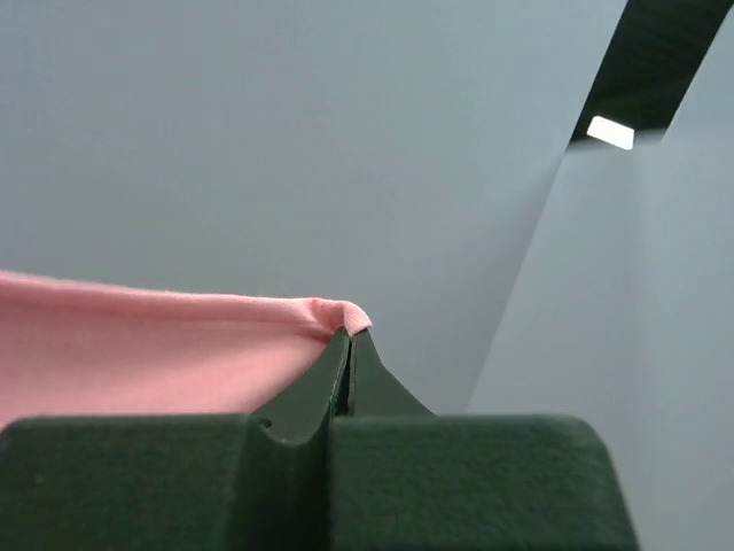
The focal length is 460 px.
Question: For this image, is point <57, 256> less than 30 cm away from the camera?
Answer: no

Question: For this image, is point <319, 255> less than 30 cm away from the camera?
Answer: no

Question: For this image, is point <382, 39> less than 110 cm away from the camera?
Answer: yes

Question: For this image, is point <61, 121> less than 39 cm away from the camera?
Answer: no

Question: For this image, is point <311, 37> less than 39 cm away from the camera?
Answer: no

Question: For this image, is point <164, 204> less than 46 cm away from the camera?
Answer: no

